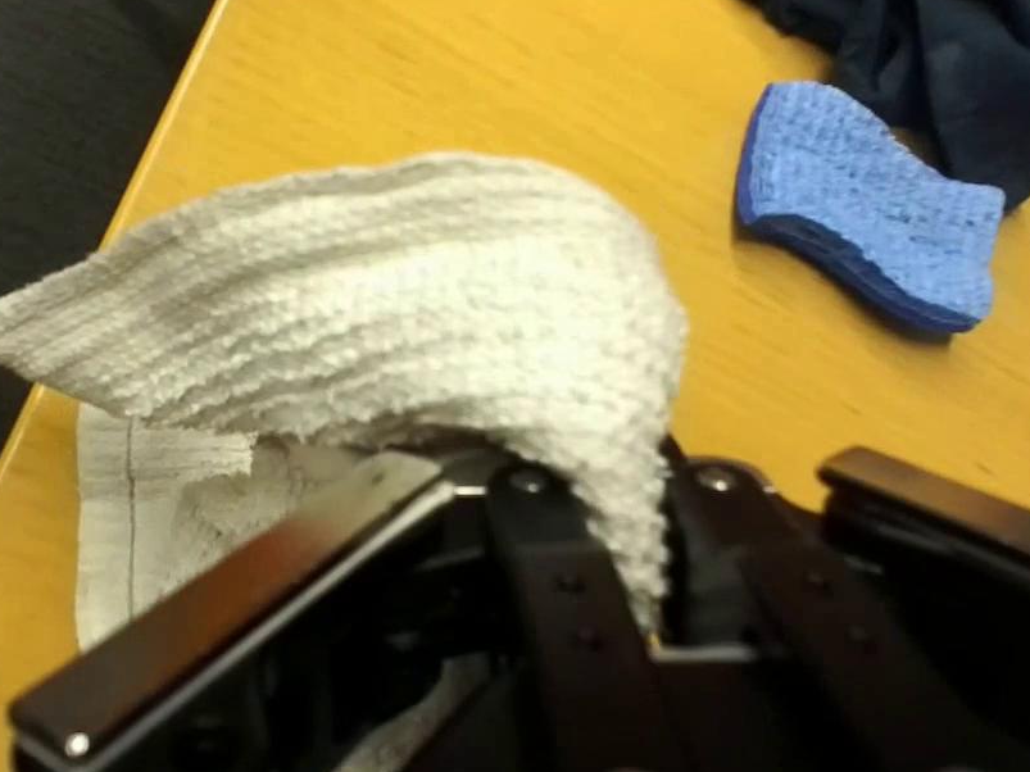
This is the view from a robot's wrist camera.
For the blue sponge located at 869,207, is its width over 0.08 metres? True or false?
False.
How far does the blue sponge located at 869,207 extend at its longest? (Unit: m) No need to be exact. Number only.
0.11
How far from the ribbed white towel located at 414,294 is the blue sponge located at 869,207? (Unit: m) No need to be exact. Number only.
0.27
